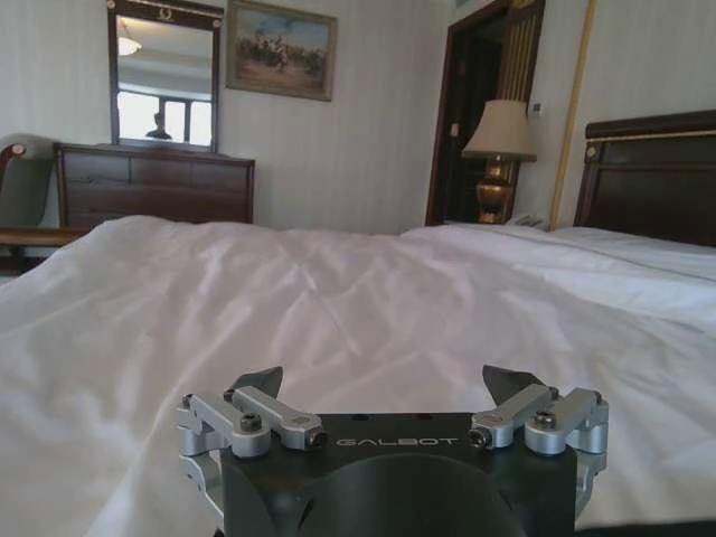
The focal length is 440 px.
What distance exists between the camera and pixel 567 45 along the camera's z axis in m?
2.428

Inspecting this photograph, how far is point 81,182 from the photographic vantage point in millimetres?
2651

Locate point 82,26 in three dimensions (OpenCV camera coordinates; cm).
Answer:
(-181.5, -162.3, 285.8)

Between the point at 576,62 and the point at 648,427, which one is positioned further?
the point at 576,62

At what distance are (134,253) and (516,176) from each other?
8.012 ft

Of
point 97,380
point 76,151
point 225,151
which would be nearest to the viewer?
point 97,380

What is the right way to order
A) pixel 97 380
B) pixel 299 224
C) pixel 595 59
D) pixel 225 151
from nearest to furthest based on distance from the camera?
pixel 97 380, pixel 595 59, pixel 225 151, pixel 299 224

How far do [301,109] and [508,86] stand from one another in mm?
1536

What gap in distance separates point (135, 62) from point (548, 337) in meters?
3.314

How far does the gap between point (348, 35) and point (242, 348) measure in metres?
3.499

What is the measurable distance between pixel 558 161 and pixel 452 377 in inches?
92.88

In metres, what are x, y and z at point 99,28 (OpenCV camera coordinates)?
(-1.725, -1.628, 2.890)

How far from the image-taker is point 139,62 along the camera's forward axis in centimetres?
298.7

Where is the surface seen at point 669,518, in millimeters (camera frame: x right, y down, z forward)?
(222, 175, 315)

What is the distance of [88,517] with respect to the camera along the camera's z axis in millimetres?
266

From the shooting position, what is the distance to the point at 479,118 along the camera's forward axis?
3.621 m

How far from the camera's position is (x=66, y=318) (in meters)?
0.531

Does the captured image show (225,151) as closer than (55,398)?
No

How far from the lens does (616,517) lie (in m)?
0.313

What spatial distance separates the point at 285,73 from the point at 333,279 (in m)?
2.932

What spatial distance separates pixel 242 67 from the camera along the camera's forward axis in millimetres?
3221

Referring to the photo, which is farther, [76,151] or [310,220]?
[310,220]

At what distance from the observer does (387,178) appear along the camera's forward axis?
379.8cm
